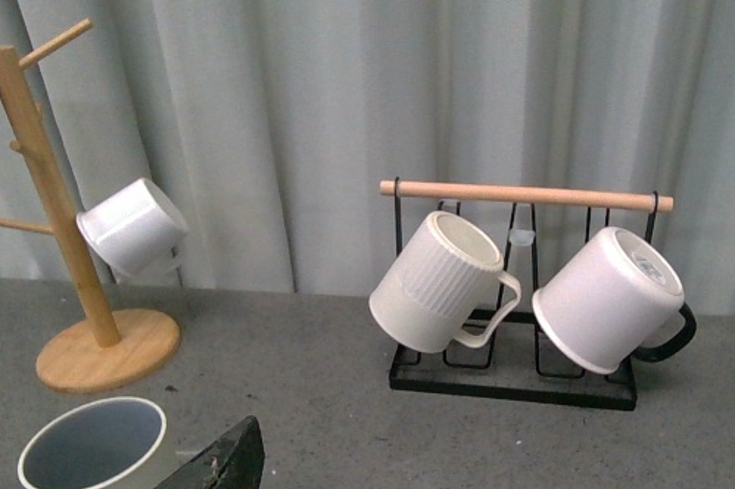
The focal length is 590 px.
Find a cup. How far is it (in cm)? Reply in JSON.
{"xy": [441, 277], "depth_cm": 46.3}
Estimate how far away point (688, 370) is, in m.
0.572
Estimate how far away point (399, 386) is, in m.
0.545
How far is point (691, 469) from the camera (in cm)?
46.2
